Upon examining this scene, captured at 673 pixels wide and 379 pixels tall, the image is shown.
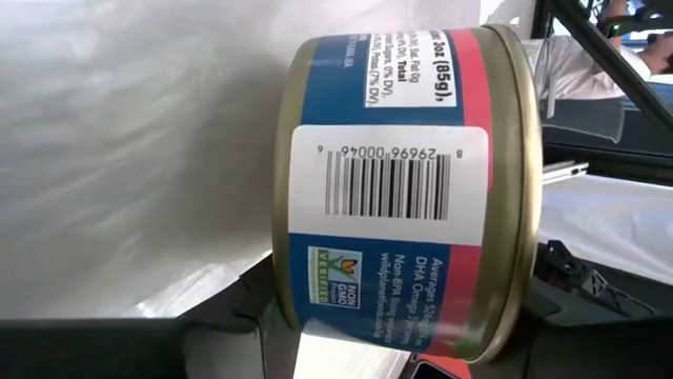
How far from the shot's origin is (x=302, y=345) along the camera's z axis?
152 millimetres

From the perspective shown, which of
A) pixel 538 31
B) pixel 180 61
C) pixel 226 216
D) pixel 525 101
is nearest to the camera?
pixel 525 101

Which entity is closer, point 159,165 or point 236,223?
point 159,165

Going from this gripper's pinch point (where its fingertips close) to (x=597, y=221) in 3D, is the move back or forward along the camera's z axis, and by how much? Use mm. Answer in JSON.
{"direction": "forward", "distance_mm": 2198}

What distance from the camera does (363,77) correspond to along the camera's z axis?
0.07 meters

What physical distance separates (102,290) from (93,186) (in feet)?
0.08

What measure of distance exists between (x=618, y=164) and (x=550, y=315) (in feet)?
1.86

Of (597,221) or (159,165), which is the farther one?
(597,221)

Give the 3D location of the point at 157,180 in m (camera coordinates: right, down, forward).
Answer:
(-0.044, -0.003, 0.082)

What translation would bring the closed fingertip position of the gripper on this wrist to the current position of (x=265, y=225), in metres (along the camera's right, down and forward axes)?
(-0.036, -0.008, 0.008)

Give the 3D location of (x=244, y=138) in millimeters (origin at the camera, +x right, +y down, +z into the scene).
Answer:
(-28, -16, 102)

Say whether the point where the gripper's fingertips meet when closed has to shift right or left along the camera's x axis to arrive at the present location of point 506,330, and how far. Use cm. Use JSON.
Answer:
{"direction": "right", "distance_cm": 2.1}

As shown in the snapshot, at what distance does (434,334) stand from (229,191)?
0.224 ft

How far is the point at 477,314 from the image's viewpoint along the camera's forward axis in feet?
0.20

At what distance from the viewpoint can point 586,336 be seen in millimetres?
47

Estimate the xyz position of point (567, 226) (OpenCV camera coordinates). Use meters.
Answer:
(1.580, 0.235, 2.343)

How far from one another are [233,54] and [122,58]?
29mm

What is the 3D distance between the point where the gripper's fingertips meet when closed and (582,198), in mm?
2902

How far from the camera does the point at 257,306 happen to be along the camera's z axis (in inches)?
2.45

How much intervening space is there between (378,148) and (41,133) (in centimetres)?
6.2

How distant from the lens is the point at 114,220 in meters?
0.08

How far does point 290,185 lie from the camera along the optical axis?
0.06 m

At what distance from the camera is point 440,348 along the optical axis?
7.0 cm

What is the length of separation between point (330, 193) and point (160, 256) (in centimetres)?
5.4

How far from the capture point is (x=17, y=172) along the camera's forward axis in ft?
0.20

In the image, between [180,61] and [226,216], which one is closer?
[180,61]

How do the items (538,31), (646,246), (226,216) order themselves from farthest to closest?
(646,246) → (538,31) → (226,216)
